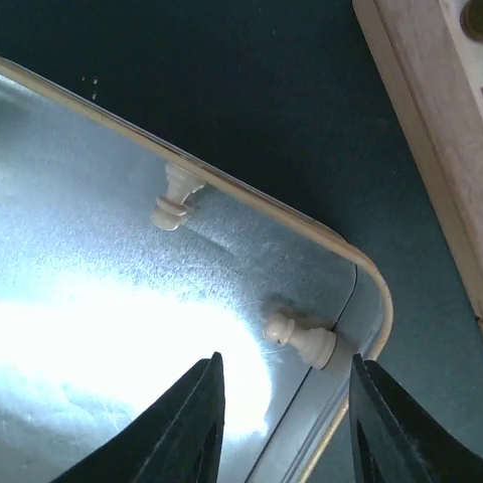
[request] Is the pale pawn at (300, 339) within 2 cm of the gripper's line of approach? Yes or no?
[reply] No.
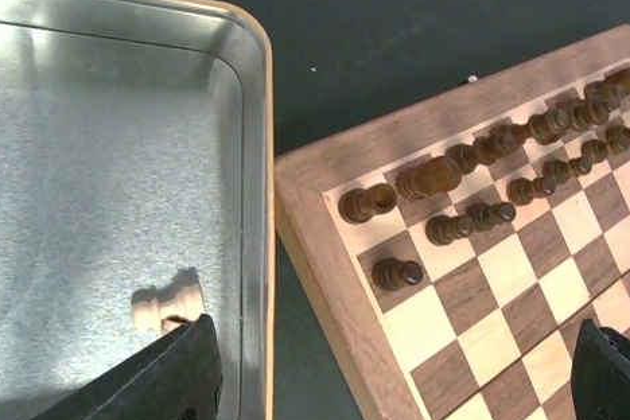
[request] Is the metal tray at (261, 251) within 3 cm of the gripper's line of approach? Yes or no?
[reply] No.
